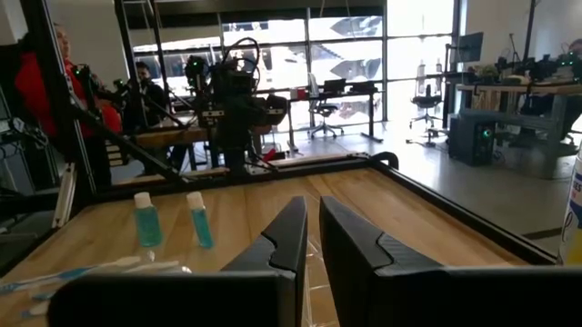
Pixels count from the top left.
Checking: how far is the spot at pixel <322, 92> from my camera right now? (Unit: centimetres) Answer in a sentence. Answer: The spot at pixel <322, 92> is at a depth of 395.2cm.
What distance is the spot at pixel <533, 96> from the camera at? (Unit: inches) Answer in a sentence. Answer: The range from the camera to the spot at pixel <533, 96> is 111.8in.
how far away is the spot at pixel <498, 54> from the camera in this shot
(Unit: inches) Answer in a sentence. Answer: The estimated depth of the spot at pixel <498, 54> from the camera is 141.0in.
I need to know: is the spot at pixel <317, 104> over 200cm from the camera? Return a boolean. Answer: true
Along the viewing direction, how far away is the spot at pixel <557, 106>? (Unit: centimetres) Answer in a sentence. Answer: Along the camera's viewing axis, the spot at pixel <557, 106> is 264.1cm out.
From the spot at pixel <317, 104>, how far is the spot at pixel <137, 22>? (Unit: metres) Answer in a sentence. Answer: Going straight from the spot at pixel <317, 104> to the spot at pixel <137, 22> covers 2.481m.
